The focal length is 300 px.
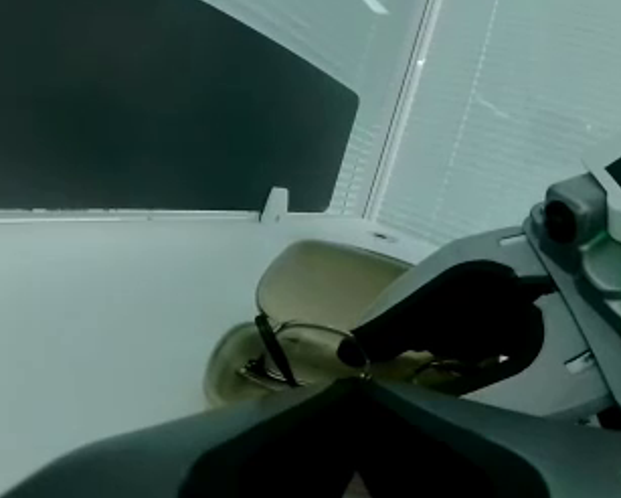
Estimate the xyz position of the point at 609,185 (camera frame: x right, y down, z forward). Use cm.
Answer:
(11.8, -2.5, 8.6)

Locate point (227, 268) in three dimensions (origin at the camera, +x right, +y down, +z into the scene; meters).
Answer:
(-0.082, 0.019, 0.301)

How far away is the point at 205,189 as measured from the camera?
371 mm

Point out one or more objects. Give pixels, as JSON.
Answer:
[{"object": "beige glasses case", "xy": [318, 278]}, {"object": "long dark panel", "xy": [15, 67]}]

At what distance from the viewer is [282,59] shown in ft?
1.216

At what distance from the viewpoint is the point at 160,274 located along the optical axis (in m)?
0.254

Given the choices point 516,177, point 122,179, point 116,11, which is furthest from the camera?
point 516,177

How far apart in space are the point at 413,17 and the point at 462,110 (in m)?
0.252

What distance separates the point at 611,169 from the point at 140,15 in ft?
1.224

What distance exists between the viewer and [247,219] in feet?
1.462

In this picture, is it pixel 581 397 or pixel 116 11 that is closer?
pixel 581 397

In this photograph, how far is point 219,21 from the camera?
290 millimetres

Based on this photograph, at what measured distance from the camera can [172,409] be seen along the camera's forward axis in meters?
0.149

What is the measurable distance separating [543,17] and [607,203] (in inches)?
28.72

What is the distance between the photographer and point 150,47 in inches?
9.99

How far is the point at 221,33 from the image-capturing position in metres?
0.298

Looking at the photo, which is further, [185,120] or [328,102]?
[328,102]

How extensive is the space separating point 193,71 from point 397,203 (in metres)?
0.552
